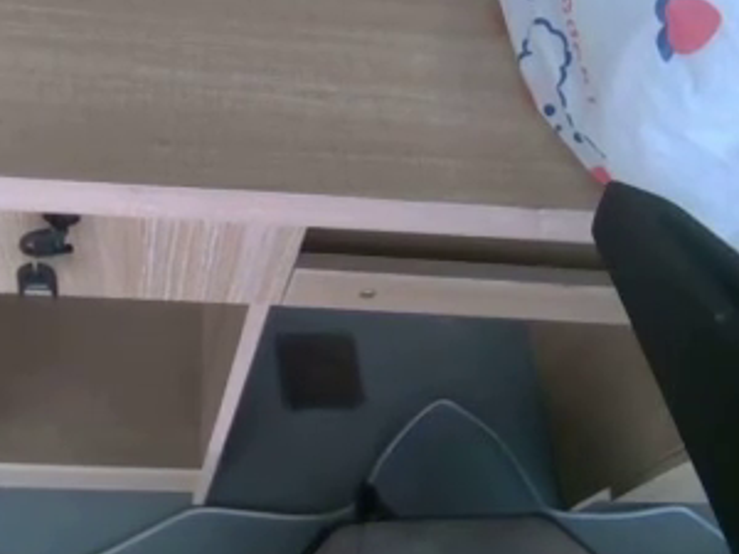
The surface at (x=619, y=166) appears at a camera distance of 461 millimetres.
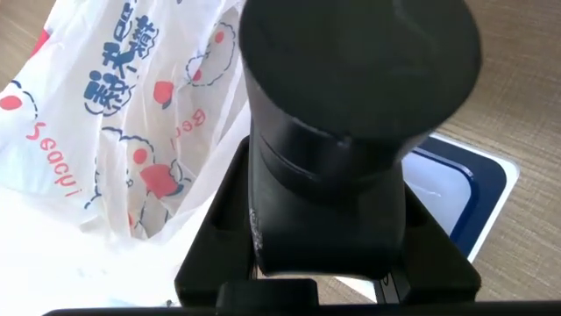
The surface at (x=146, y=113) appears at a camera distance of 310 millimetres.
